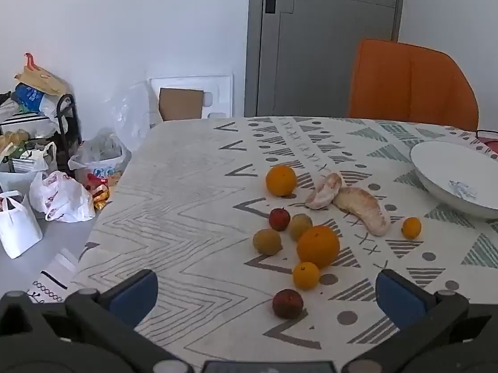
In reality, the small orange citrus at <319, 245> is 40mm wide.
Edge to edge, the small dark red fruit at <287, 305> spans 26mm.
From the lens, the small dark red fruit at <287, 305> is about 261mm away.
